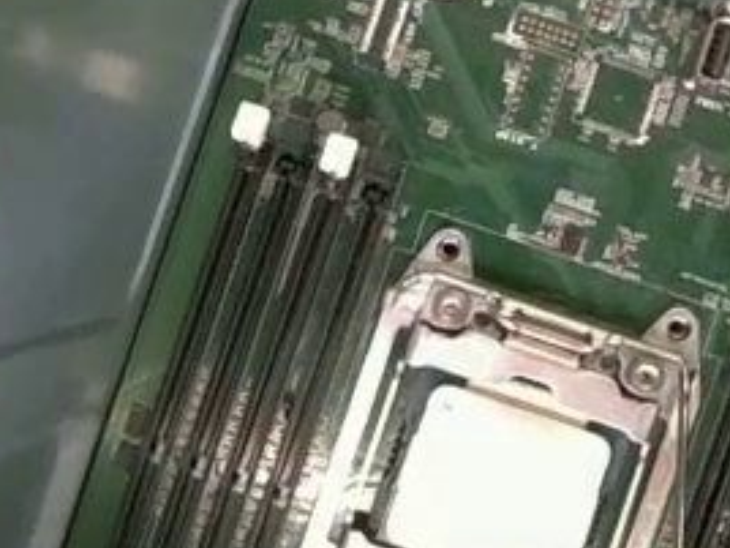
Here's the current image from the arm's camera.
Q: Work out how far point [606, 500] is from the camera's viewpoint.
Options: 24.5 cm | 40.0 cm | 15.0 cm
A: 24.5 cm
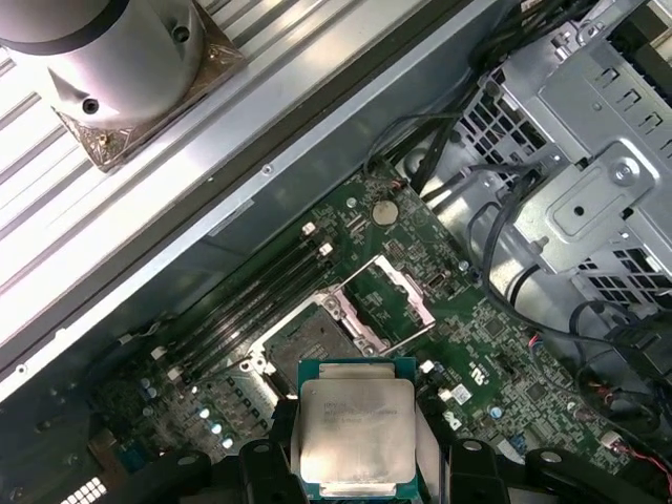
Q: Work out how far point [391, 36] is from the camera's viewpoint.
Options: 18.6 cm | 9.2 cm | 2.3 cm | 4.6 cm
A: 18.6 cm
